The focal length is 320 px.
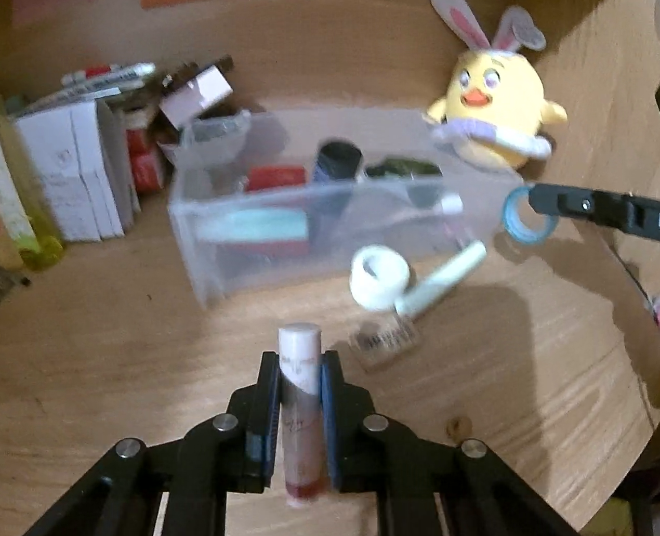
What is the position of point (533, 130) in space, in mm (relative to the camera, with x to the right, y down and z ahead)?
(266, -177, 321)

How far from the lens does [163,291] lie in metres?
0.206

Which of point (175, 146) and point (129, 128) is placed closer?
point (129, 128)

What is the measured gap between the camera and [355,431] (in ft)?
0.248

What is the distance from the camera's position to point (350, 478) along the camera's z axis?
0.062 m

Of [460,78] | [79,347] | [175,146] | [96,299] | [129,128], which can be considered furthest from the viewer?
[460,78]

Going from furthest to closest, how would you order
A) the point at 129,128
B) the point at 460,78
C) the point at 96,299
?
1. the point at 460,78
2. the point at 129,128
3. the point at 96,299

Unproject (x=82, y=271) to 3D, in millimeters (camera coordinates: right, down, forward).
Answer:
(-210, 1, 212)

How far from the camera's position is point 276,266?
20.4cm

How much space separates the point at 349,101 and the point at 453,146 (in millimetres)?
183

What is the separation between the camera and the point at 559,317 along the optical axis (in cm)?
21.1

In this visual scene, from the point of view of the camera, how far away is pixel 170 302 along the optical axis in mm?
199

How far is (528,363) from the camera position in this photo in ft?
0.591

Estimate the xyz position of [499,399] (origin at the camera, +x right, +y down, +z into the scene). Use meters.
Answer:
(0.104, 0.077, 0.162)

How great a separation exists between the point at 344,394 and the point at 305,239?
0.120 meters

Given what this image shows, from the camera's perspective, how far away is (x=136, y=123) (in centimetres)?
23.6

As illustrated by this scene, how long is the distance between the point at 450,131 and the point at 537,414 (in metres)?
0.336

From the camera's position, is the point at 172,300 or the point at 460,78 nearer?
the point at 172,300

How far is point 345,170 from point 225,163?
173mm

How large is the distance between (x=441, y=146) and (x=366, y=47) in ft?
0.605

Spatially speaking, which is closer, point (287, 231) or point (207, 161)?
point (287, 231)

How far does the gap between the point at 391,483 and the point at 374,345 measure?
121mm

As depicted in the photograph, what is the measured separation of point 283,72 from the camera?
0.346 metres
